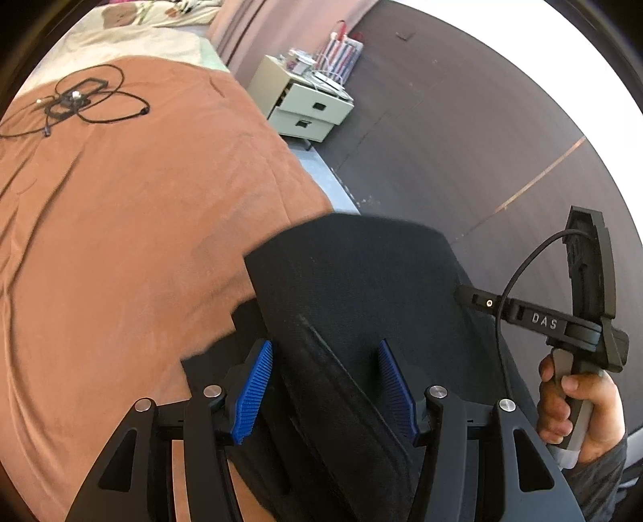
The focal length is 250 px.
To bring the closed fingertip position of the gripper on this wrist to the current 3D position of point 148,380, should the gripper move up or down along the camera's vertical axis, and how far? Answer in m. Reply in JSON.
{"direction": "down", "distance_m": 0.048}

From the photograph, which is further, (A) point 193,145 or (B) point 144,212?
(A) point 193,145

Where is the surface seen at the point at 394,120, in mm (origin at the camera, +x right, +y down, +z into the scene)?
(361, -790, 1028)

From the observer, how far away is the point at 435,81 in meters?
0.811

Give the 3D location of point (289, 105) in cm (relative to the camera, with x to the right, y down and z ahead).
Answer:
(-15.9, -81.7, 95.7)

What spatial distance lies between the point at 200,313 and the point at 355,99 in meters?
1.425

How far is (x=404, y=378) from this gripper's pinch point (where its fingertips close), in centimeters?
5.9

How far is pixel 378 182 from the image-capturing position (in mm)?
1198

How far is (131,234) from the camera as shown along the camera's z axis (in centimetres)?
18.8

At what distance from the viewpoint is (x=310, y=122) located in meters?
1.126

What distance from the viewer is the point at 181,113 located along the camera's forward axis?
28.6cm

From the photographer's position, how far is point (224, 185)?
276mm

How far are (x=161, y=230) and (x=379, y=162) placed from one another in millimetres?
1192

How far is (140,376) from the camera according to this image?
0.146m

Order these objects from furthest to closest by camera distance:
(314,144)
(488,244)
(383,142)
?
(314,144) > (383,142) > (488,244)

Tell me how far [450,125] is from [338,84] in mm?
703

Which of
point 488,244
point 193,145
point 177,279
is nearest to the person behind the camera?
point 177,279

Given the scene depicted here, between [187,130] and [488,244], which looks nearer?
[187,130]

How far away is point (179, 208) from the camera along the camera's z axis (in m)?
0.229

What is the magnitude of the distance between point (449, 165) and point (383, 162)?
350 mm

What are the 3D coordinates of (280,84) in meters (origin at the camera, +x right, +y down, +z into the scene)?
(-0.201, -0.912, 0.898)

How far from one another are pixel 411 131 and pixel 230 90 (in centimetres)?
91.1

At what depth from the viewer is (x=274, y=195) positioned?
31.3 cm

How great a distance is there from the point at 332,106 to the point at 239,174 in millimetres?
1108

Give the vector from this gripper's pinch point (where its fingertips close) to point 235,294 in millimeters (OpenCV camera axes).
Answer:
(-84, -19, 96)

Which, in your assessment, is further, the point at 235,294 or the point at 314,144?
the point at 314,144

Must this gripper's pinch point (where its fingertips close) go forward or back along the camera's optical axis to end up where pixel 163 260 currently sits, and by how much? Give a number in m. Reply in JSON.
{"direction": "forward", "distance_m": 0.069}
